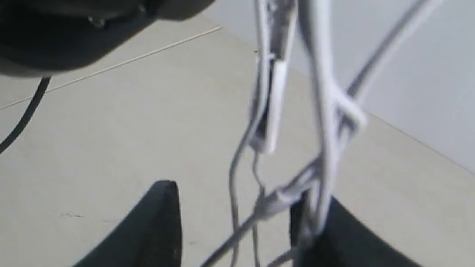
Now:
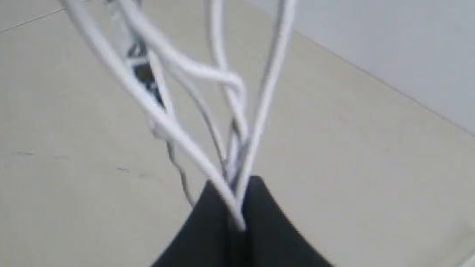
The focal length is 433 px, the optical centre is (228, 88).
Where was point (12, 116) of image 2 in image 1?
[59, 174]
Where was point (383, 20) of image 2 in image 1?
[429, 86]
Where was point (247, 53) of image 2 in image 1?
[288, 114]
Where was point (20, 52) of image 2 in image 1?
[67, 110]
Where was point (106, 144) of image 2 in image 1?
hidden
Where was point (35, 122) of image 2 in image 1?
[81, 181]
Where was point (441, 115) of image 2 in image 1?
out of view
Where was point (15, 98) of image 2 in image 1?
[62, 155]
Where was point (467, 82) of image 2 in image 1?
out of view
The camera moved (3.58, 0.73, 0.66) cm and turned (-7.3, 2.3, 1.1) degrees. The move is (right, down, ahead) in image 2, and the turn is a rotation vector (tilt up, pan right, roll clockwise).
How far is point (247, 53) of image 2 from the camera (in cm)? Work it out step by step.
Same point in image 1: (288, 114)
Lens distortion: small
Without the rotation = (288, 114) rotated by (7.3, -2.3, -1.1) degrees = (270, 58)
Parallax in x = 270 - 247 = 23 px
Pixels from centre = 270 - 228 = 42 px
Depth = (focal length * move right - pixels from centre * move ahead) / parallax = (433 * 3.58 - 42 * 0.66) / 23 = (1550.14 - 27.72) / 23 = 1522.42 / 23 = 66.2 cm
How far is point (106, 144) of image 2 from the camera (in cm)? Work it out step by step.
Same point in image 1: hidden, so can't triangulate
Estimated depth ≈ 52.6 cm
